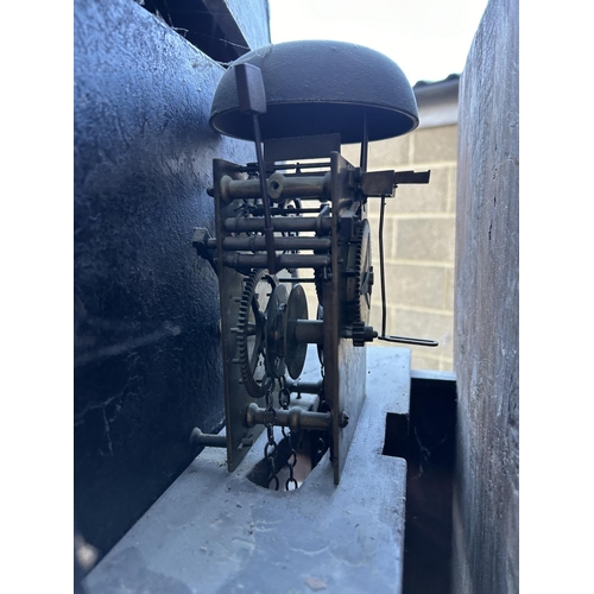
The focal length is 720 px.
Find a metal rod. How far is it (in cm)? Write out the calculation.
Pixel: (265, 200)
Edge pixels: (254, 113), (273, 273)
Apparent span = √((273 - 254)² + (273 - 113)²) = 161 px
Real span ≈ 8.8 cm
Depth = focal length × real span / apparent span = 720 × 8.8 / 161 = 39.4 cm
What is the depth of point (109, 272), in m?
0.362
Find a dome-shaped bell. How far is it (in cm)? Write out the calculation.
Pixel: (320, 93)
Edge pixels: (215, 95), (412, 93)
Apparent span = √((412 - 215)² + (95 - 93)²) = 197 px
Real span ≈ 11.0 cm
Depth = focal length × real span / apparent span = 720 × 11.0 / 197 = 40.2 cm
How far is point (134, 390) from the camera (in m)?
0.385
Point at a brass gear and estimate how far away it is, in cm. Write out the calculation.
Pixel: (253, 332)
Edge pixels: (252, 397), (257, 270)
Apparent span = √((257 - 252)² + (397 - 270)²) = 127 px
Real span ≈ 7.6 cm
Depth = focal length × real span / apparent span = 720 × 7.6 / 127 = 43.1 cm
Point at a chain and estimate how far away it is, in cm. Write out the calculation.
Pixel: (270, 433)
Edge pixels: (269, 376), (275, 490)
Apparent span = √((275 - 269)² + (490 - 376)²) = 114 px
Real span ≈ 7.1 cm
Depth = focal length × real span / apparent span = 720 × 7.1 / 114 = 44.8 cm
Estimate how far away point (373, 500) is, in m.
0.405
